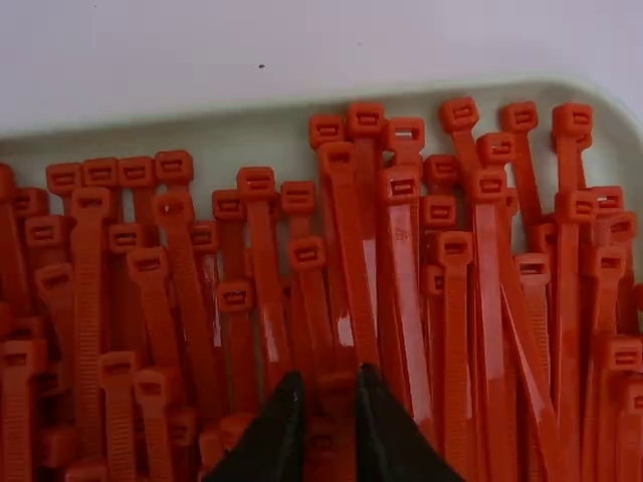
[INFO] pixel (x=84, y=355) vs pixel (x=375, y=430) farther: pixel (x=84, y=355)
[INFO] estimated 3D distance, pixel (x=375, y=430) to pixel (x=422, y=337): 32 millimetres
[INFO] nearer of pixel (x=437, y=403) and pixel (x=475, y=69): pixel (x=437, y=403)
